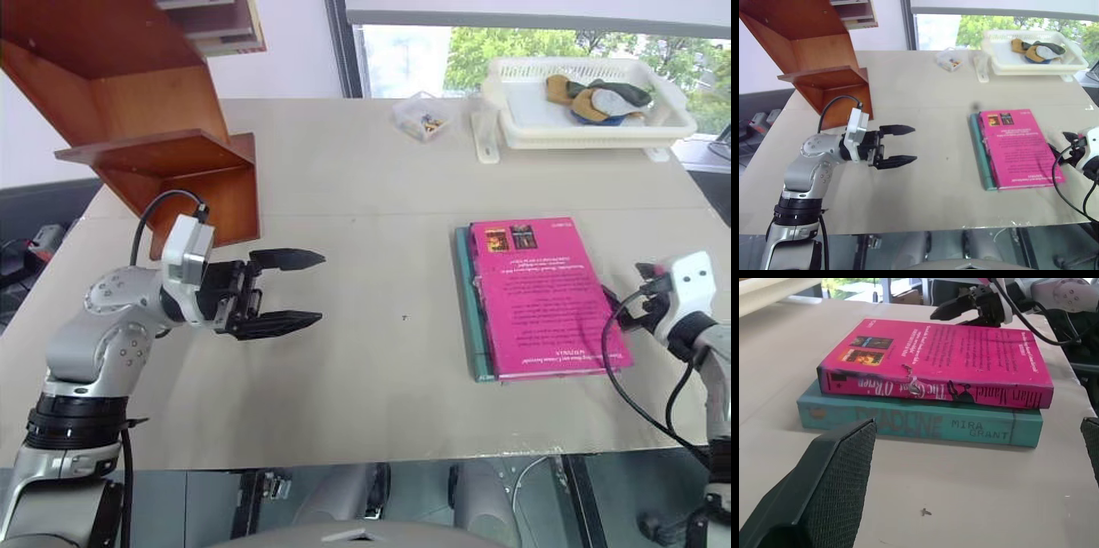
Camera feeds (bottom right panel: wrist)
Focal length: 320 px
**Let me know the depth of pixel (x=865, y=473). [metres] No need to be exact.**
0.09 metres.

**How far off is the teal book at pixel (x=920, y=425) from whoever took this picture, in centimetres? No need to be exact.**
Maybe 30 centimetres.

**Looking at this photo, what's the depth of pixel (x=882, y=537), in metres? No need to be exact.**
The camera is 0.21 metres from pixel (x=882, y=537).

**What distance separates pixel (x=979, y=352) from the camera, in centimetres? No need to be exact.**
Somewhere near 34 centimetres.

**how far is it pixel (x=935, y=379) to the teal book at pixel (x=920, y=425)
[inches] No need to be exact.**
Approximately 2 inches.

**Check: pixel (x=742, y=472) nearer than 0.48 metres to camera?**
yes

